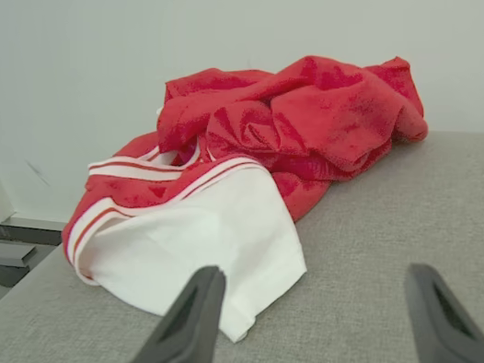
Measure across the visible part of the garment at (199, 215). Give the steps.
True size ≈ 20.9 cm
Endpoints: (124, 301), (336, 62)
Size in the image = √((336 − 124)² + (301 − 62)²) = 319 px
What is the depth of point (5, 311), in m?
0.29
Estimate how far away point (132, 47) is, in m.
0.69
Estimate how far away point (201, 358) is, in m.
0.08
